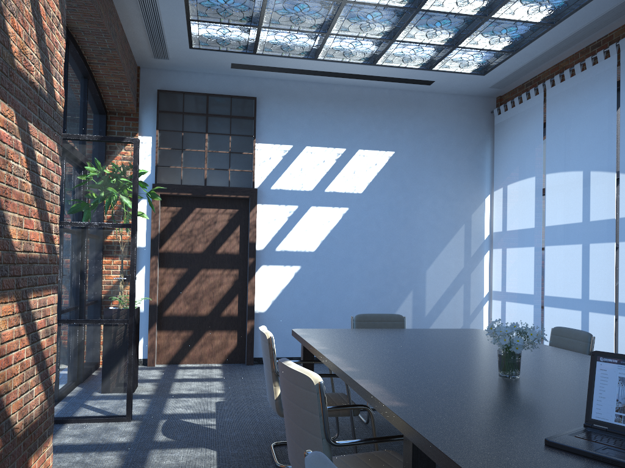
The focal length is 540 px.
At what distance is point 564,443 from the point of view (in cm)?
170

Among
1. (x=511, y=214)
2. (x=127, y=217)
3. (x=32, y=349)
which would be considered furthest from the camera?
(x=511, y=214)

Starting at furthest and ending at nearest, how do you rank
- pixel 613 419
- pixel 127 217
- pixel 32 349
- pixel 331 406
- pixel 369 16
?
pixel 369 16 > pixel 127 217 > pixel 32 349 > pixel 331 406 > pixel 613 419

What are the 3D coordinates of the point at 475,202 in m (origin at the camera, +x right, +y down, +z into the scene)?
(2.46, -0.81, 8.14)

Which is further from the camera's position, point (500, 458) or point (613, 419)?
point (613, 419)

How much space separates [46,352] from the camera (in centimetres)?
342

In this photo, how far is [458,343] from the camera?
162 inches

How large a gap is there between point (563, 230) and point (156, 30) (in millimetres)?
5280

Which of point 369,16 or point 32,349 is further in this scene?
point 369,16

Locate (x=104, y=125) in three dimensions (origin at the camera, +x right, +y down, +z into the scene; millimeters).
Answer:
(-2720, -1704, 7058)

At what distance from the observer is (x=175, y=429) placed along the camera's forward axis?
14.7 ft

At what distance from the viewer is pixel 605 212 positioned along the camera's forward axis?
227 inches

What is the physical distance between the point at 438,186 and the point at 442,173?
200 millimetres

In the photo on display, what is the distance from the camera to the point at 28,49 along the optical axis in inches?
116

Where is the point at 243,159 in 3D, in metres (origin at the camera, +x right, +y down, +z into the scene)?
(-0.95, -1.33, 7.46)

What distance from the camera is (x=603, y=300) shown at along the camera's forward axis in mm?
5768

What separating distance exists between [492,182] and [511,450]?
23.1 feet

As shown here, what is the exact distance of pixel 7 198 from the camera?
2.70 meters

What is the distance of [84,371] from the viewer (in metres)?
4.63

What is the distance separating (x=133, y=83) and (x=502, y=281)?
5.71 m

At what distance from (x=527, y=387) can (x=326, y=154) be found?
5.59 metres

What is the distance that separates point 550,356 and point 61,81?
3.73m

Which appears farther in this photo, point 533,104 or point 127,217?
point 533,104
